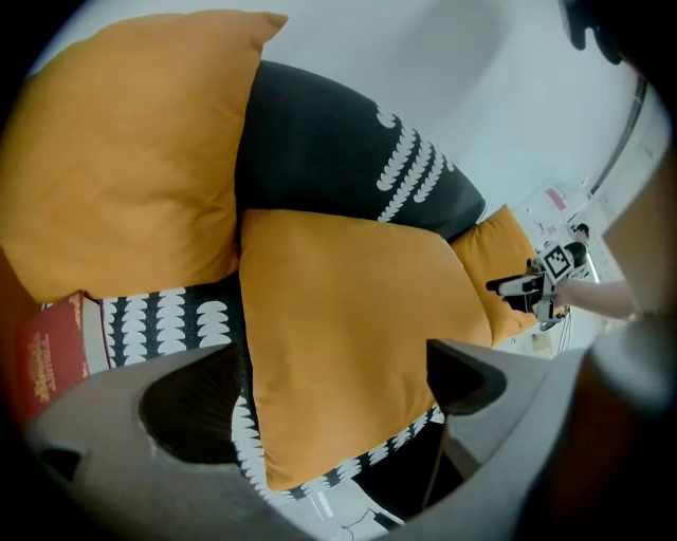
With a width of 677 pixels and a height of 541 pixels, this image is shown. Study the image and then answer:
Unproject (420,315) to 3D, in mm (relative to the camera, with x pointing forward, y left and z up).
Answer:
(230, -127, -74)

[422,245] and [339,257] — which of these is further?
[422,245]

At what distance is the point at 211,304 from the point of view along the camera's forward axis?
201mm

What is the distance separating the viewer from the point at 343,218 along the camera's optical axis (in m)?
0.295

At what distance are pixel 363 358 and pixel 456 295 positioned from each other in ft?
0.813

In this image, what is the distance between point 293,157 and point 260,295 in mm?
224

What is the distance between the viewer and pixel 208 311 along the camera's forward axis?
0.196 meters

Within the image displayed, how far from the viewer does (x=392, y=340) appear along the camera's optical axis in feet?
0.631

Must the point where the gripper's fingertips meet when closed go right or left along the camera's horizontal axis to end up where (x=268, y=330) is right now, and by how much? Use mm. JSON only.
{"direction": "left", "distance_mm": 84}

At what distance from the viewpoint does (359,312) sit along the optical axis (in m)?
0.199

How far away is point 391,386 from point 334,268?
6.55 inches

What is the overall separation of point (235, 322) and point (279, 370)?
0.120m

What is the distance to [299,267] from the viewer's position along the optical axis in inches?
8.05

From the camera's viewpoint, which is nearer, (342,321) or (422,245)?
(342,321)

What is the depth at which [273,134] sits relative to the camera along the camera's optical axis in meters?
0.190

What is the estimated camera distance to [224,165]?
0.463 feet

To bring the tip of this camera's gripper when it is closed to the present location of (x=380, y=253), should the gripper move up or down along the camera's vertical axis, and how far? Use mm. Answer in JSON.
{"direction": "up", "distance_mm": 80}

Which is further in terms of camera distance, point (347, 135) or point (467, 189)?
point (467, 189)

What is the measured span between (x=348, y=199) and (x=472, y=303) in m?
0.361

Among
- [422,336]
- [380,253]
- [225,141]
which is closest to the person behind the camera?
[225,141]

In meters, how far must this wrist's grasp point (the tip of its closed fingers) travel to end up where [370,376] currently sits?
0.086

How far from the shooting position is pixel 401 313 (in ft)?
0.727

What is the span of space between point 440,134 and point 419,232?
288 millimetres

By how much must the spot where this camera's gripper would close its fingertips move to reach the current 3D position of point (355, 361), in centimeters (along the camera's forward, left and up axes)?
(5.1, -1.0, -5.0)

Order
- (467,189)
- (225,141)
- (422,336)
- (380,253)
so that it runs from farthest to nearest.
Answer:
1. (467,189)
2. (380,253)
3. (422,336)
4. (225,141)

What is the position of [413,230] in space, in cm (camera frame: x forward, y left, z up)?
(34.8, -17.1, 8.8)

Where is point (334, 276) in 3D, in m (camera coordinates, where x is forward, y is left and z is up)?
(0.215, 0.007, -0.011)
